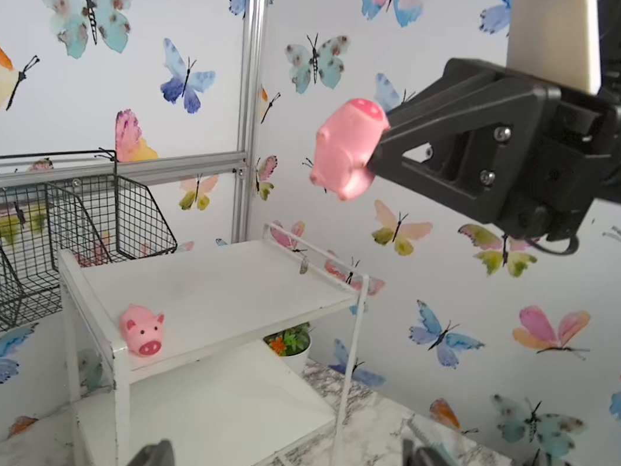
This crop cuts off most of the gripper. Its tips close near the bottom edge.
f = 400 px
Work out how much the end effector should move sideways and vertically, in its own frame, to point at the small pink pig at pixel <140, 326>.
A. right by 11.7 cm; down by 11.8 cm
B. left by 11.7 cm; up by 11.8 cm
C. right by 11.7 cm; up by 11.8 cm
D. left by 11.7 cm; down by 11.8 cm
D
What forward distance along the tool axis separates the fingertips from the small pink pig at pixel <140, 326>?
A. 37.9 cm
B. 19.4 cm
B
